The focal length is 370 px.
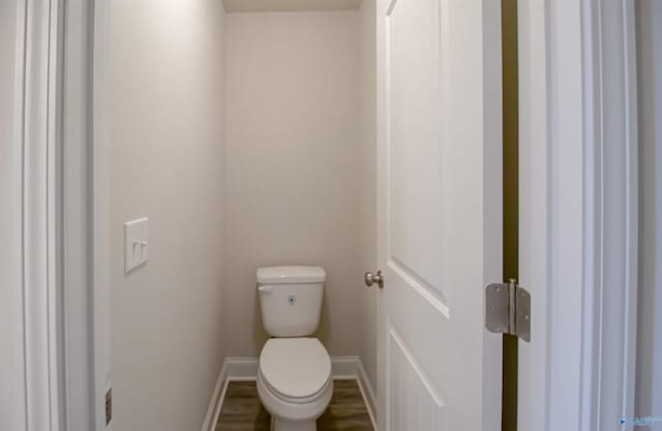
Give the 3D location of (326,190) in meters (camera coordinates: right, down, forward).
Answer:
(-0.03, -0.16, 2.36)

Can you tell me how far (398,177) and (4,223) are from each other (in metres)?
0.83

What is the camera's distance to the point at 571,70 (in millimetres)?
462

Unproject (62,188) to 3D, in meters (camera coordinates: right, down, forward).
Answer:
(-0.36, -0.04, 0.50)

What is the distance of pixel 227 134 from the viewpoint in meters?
2.31

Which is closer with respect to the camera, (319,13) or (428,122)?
(428,122)

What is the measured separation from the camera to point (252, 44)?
2.29 meters

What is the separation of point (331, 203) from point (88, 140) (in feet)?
6.10

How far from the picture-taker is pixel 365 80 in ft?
7.05

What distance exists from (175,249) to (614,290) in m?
1.24

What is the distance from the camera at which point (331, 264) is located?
2.38 metres

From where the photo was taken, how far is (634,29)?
45cm

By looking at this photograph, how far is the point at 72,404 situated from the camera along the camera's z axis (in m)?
0.52

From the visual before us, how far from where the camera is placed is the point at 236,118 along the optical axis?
2.31 m

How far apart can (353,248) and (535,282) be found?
6.17 feet

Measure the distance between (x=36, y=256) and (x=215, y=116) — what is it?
166 cm

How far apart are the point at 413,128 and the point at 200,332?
1.34m

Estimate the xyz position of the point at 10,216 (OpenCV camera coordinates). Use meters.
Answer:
(-0.43, 0.00, 0.50)

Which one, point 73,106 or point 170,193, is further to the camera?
point 170,193

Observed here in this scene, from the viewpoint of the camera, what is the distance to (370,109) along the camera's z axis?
201cm

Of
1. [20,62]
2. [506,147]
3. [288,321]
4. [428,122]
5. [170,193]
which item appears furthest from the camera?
[288,321]

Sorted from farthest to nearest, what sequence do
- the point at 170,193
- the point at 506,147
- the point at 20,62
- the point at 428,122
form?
the point at 170,193 > the point at 428,122 > the point at 506,147 > the point at 20,62

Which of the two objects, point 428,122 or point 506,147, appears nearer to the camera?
point 506,147
